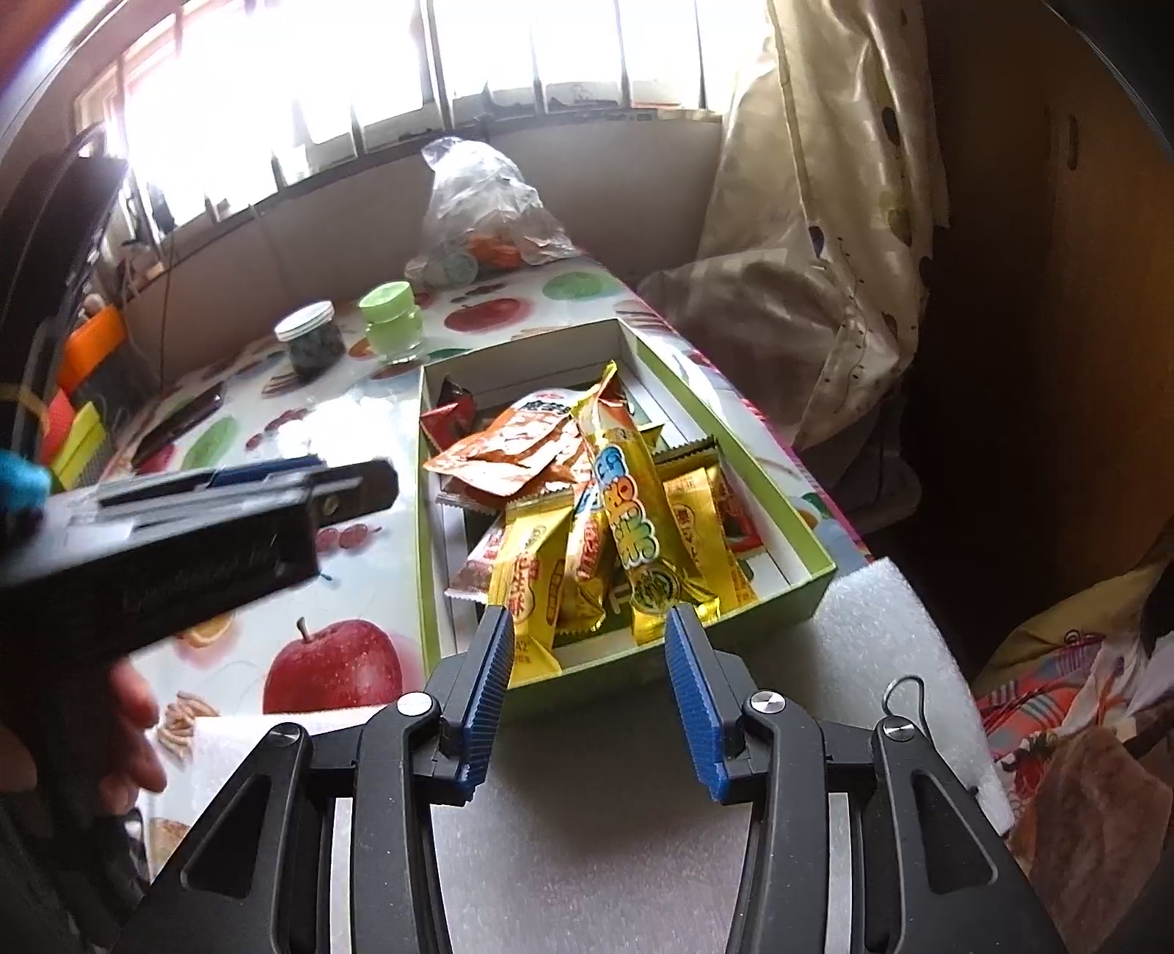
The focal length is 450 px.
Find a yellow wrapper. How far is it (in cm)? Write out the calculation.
Position in the image: (527, 568)
Endpoints: (489, 585), (561, 590)
Size in pixels = sqrt((561 - 489)^2 + (590 - 585)^2) = 72 px
Real size: about 2.8 cm
Distance from the camera = focal length * real size / size in pixels = 450 * 2.8 / 72 = 17.5 cm
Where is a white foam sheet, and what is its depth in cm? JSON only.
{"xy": [593, 842], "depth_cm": 12.0}
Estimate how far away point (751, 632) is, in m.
0.150
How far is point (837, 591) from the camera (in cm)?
17.1
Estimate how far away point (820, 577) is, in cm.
14.1
